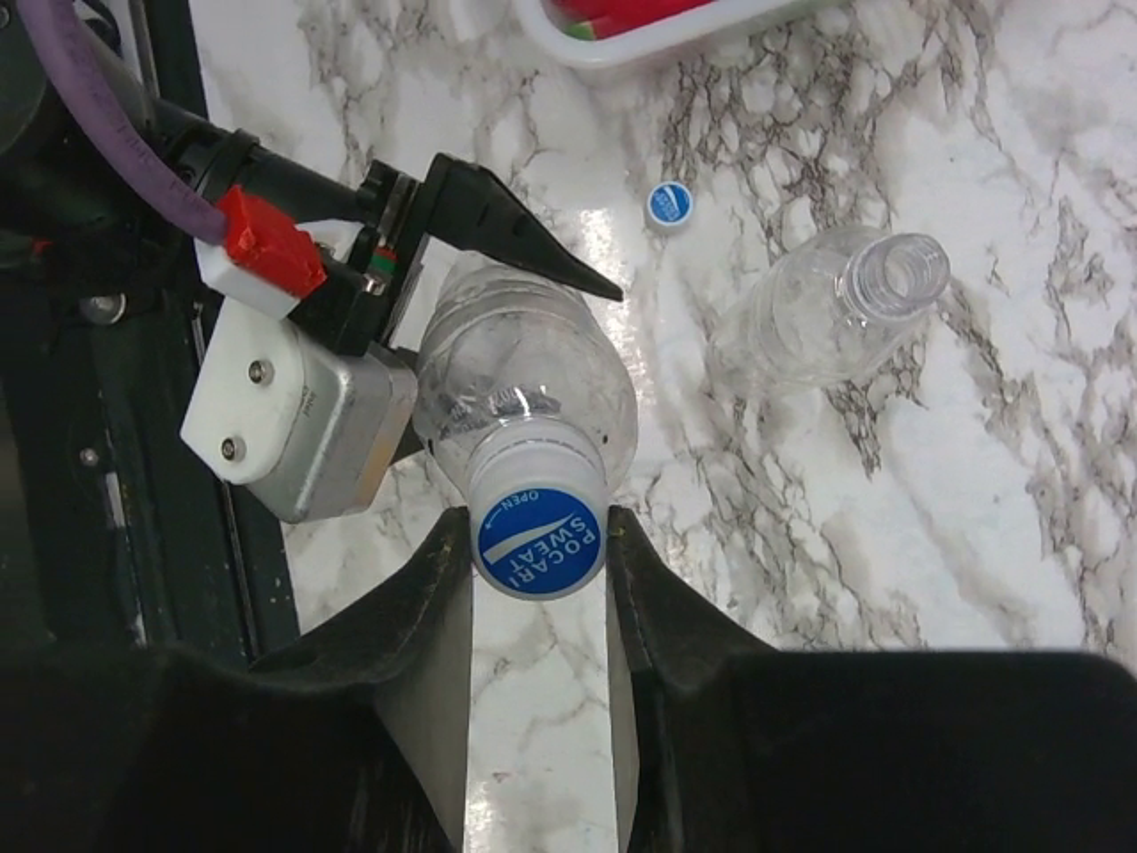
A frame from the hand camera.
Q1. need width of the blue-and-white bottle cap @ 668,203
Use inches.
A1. 1.1

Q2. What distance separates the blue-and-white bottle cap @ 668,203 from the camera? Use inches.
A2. 17.1

